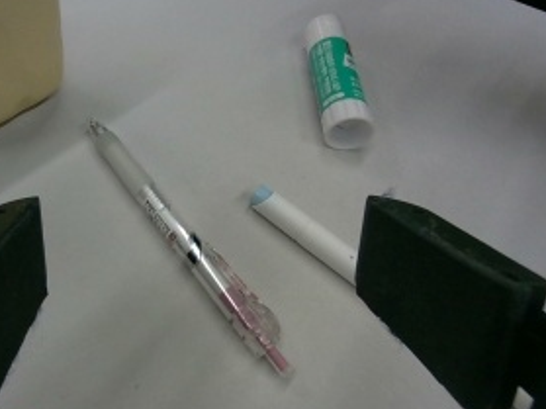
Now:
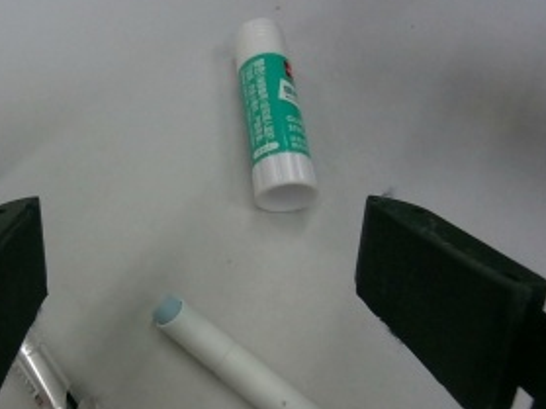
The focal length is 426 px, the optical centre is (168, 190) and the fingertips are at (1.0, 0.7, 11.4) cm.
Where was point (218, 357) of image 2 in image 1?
[298, 228]
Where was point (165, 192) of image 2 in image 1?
[254, 128]
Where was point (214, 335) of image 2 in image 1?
[295, 212]
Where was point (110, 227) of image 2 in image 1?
[214, 146]
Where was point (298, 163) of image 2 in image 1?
[359, 105]
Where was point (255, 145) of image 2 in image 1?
[325, 97]
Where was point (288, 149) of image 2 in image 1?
[352, 97]
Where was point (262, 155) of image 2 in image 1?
[331, 102]
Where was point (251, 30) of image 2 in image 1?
[320, 22]
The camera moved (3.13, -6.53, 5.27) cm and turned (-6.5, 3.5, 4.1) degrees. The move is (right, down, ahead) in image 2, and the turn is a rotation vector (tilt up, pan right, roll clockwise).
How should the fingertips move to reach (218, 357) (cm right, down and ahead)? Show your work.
Match in image 1: (298, 228)
Lens distortion: small
Corrected for the turn = (298, 228) rotated by (6.5, -3.5, -4.1) degrees = (270, 171)
Parallax in y = 171 - 357 = -186 px
Pixels from centre = 171 - 190 = -19 px
Depth = (focal length · move down - pixels from centre · move ahead) / parallax = (426 · (-6.53) - (-19) · 5.27) / (-186) = (-2781.78 - (-100.13)) / (-186) = -2681.65 / (-186) = 14.4 cm
Right of the camera = (x - centre x) · depth / focal length = (218 - 168) · 14.4 / 426 = 1.7 cm
Down from the camera = (y - centre y) · depth / focal length = (357 - 190) · 14.4 / 426 = 5.6 cm
Offset = (right, down, depth) - fingertips = (1.7, 5.6, 14.4) - (1.0, 0.7, 11.4) = (0.7, 4.9, 3.0) cm
Is that point where the fingertips would close? no
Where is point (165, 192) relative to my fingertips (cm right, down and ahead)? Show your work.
Match in image 1: (254, 128)
Lens distortion: small
Corrected for the turn = (254, 128) rotated by (6.5, -3.5, -4.1) degrees = (222, 73)
Parallax in y = 73 - 192 = -119 px
Pixels from centre = 73 - 190 = -117 px
Depth = (focal length · move down - pixels from centre · move ahead) / parallax = (426 · (-6.53) - (-117) · 5.27) / (-119) = (-2781.78 - (-616.59)) / (-119) = -2165.19 / (-119) = 18.2 cm
Right of the camera = (x - centre x) · depth / focal length = (165 - 168) · 18.2 / 426 = -0.1 cm
Down from the camera = (y - centre y) · depth / focal length = (192 - 190) · 18.2 / 426 = 0.1 cm
Offset = (right, down, depth) - fingertips = (-0.1, 0.1, 18.2) - (1.0, 0.7, 11.4) = (-1.1, -0.6, 6.8) cm
Is that point where the fingertips would close? no
